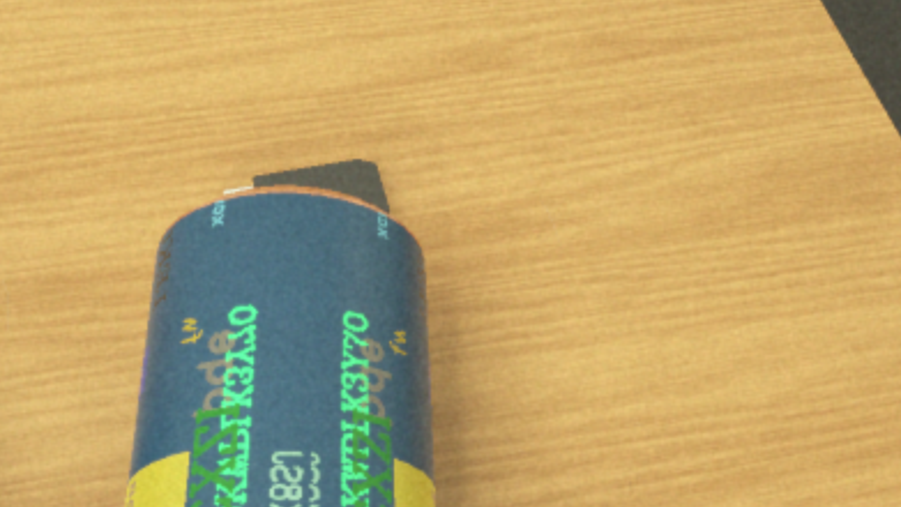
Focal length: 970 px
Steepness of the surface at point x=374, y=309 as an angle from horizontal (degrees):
36°
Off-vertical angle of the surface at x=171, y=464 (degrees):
52°
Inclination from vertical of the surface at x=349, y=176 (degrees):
90°
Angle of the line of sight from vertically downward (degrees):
32°
